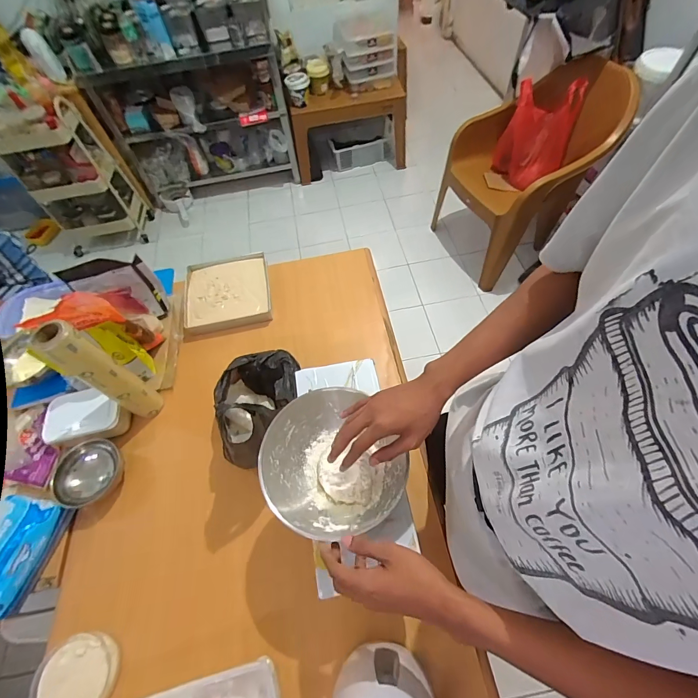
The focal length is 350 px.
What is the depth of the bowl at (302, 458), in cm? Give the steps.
Edges: (331, 387), (331, 542)
True size ≈ 24.4 cm
Apparent size = 542 - 387 = 155 px
Distance = focal length × true size / apparent size = 350 × 24.4 / 155 = 55.1 cm
